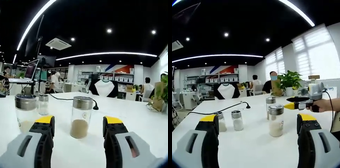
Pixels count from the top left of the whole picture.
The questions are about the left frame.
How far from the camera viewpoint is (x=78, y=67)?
594.2 centimetres

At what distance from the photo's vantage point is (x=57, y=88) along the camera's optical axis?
92.81 inches

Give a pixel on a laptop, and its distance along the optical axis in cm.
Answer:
[30,71], 64.8 cm

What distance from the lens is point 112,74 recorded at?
490.6cm

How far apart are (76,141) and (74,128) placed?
43mm

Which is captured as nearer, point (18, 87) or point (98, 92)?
point (98, 92)

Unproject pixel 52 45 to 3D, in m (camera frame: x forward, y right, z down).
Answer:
(2.831, -1.429, -1.808)

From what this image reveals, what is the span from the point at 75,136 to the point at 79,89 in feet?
11.546

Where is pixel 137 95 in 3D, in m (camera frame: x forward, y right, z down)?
(2.138, 1.938, 0.408)

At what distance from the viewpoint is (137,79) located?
150.41 inches

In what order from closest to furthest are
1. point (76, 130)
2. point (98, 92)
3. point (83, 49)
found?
point (76, 130) < point (98, 92) < point (83, 49)

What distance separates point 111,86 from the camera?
43.61 inches

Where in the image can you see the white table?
(149,126)

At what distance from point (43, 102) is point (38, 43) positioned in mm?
854

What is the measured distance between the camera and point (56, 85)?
2.482 meters

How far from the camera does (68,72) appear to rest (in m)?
5.703

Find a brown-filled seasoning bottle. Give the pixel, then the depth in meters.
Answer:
[81,117], 0.175 meters

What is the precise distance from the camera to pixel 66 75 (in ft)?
18.857

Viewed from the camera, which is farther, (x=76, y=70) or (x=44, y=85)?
(x=76, y=70)

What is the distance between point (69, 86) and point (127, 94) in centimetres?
267.2
